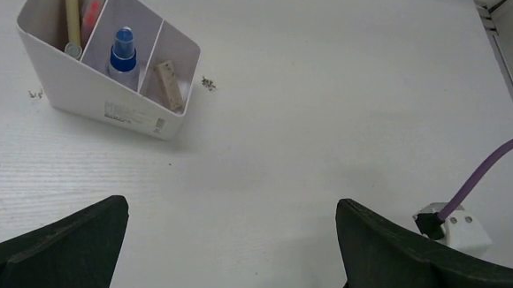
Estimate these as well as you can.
[request] What's the lateral misalignment of the blue-and-white tube @ (123,52) relative to the jaws (inches)? Roughly is fine. Tell me briefly.
[reply] For the blue-and-white tube @ (123,52): 4 inches left.
[request] if the hand moves 20 inches straight ahead, does it still fall short of the white box @ (111,106)
Return a boolean.
[reply] false
[request] Give the horizontal offset in the image from the fingertips to the pink pen @ (94,11). Report lengths in inches. Roughly is fine. Tell me briefly.
[reply] 5 inches left.
[request] Give me the fingertip distance to the yellow pen @ (72,17). Report lengths in inches. Roughly is fine. Tell me briefly.
[reply] 11 inches.
[request] Find the left/right offset of the white box @ (111,106) relative to the tips of the gripper. Report lengths in inches. Roughly is fine. Tell me briefly.
[reply] Probably 5 inches left.
